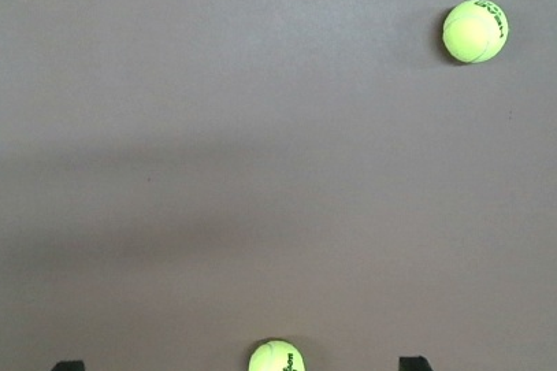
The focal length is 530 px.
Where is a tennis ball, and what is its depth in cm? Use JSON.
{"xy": [476, 28], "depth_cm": 54.9}
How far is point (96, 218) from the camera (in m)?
0.63
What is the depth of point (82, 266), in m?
0.64
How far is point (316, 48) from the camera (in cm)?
60.0
